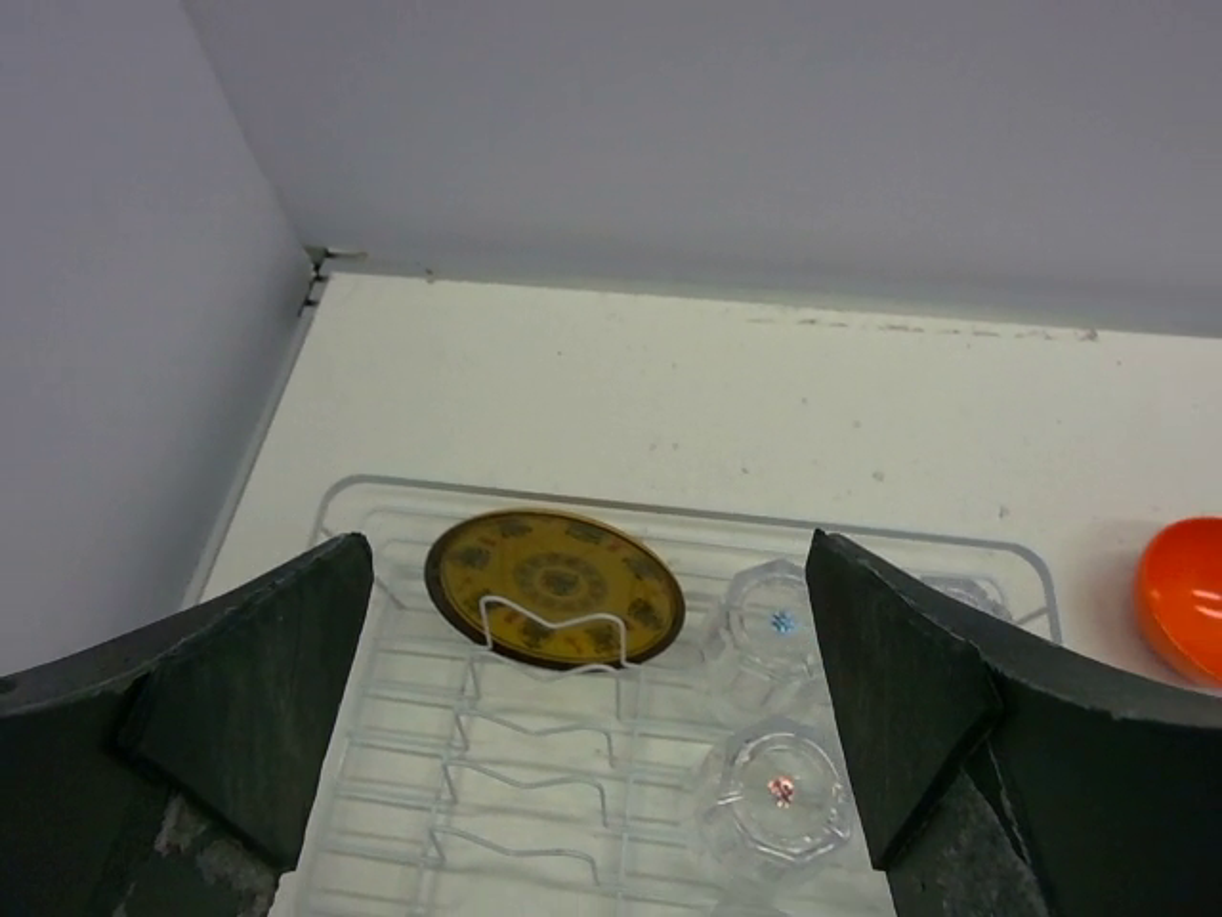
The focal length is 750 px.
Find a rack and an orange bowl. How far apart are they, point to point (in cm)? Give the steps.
Rack: pixel (493, 784), depth ~ 44.6 cm
Orange bowl: pixel (1180, 562), depth ~ 47.3 cm
Offset in the image plane ~ 45.5 cm
Depth offset = 47.3 - 44.6 = 2.7 cm
Total distance = sqrt(offset in the image plane**2 + depth offset**2) = sqrt(45.5**2 + 2.7**2) = 45.6 cm
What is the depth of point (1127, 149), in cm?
50.4
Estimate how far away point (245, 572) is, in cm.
51.7
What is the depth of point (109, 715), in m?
0.073
